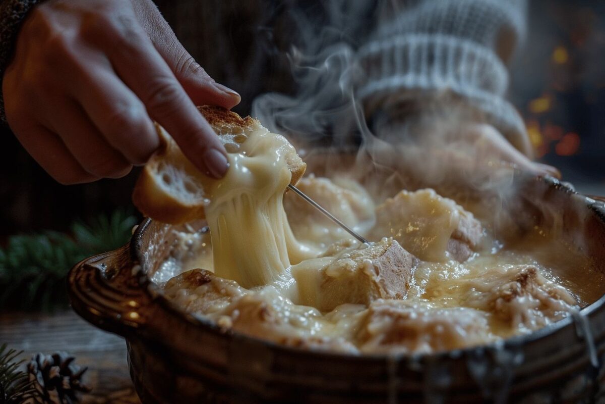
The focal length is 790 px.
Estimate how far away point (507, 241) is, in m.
0.45
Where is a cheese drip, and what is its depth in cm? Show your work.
Position in the image: (253, 213)
Edges: (248, 287), (258, 128)
Span in the image = √((258 − 248)² + (287 − 128)²) = 159 px
Actual span ≈ 7.5 cm
Distance = focal length × actual span / span in the image = 790 × 7.5 / 159 = 37.3 cm
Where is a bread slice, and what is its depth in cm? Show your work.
Position in the image: (184, 181)
Edges: (135, 204), (265, 128)
Span in the image = √((265 − 135)² + (204 − 128)²) = 151 px
Actual span ≈ 6.7 cm
Distance = focal length × actual span / span in the image = 790 × 6.7 / 151 = 35.1 cm
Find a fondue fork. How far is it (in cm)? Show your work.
Position in the image: (327, 213)
Edges: (288, 184), (368, 243)
Span in the image = √((368 − 288)² + (243 − 184)²) = 99 px
Actual span ≈ 5.3 cm
Distance = focal length × actual span / span in the image = 790 × 5.3 / 99 = 42.3 cm
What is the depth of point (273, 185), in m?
0.37
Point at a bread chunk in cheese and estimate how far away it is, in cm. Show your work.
Position in the image: (420, 327)
Edges: (359, 329), (487, 327)
Span in the image = √((487 − 359)² + (329 − 327)²) = 128 px
Actual span ≈ 4.9 cm
Distance = focal length × actual span / span in the image = 790 × 4.9 / 128 = 30.2 cm
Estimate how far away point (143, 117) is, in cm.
32.8
